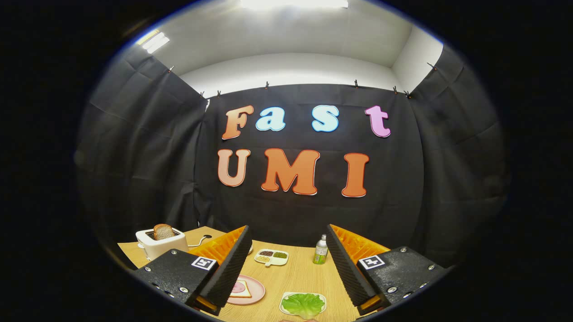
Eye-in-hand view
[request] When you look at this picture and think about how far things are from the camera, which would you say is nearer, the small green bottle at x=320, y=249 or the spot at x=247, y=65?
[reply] the small green bottle at x=320, y=249
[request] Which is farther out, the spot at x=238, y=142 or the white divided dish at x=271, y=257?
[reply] the spot at x=238, y=142
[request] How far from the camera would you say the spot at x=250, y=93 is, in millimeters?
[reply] 1246 millimeters
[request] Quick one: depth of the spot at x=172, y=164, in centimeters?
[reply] 101.6 centimeters
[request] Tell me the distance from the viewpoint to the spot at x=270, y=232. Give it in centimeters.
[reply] 90.9 centimeters
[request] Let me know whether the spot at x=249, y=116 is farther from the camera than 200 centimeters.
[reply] nope
